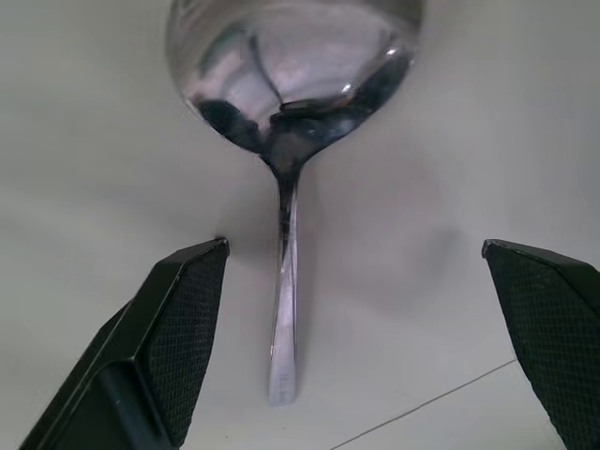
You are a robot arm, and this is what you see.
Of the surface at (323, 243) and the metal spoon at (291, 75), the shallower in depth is the metal spoon at (291, 75).
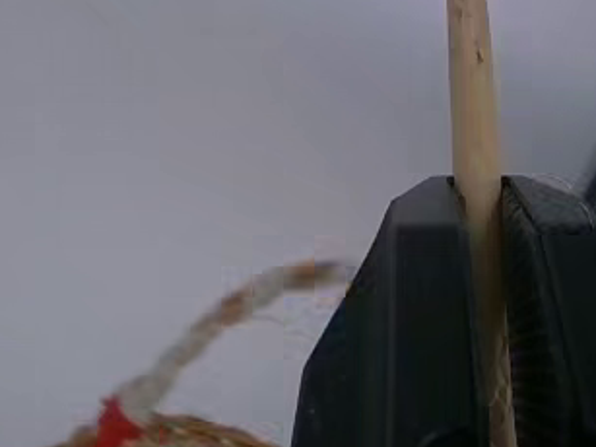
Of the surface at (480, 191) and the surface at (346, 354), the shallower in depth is the surface at (346, 354).
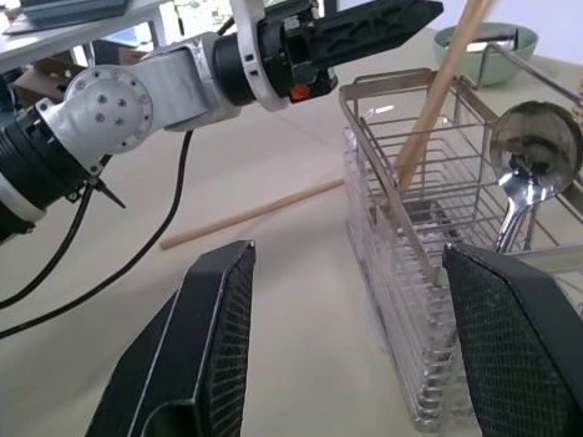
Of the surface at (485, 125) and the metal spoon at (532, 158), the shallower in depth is the metal spoon at (532, 158).
